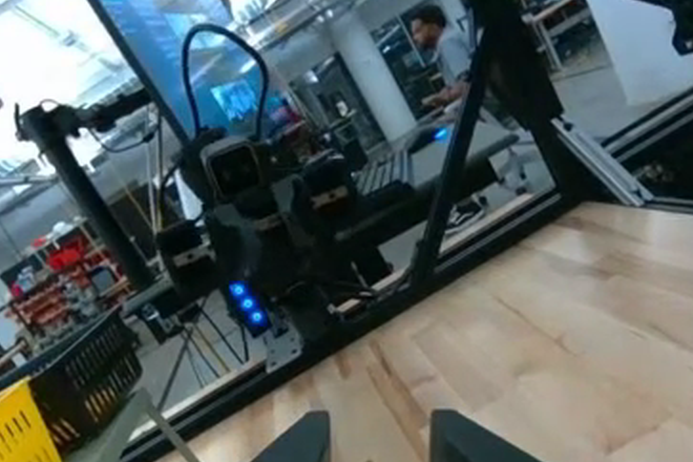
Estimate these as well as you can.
Q: Which way must you shift to be aligned with the basket at <81, 386>: left or right? Reply in plain English.
A: Left, that's it.
Q: How far does the hand have to reach forward to get level with the basket at <81, 386> (inches)? No need to be exact. Reply in plain English.
A: About 10 inches, forward only.
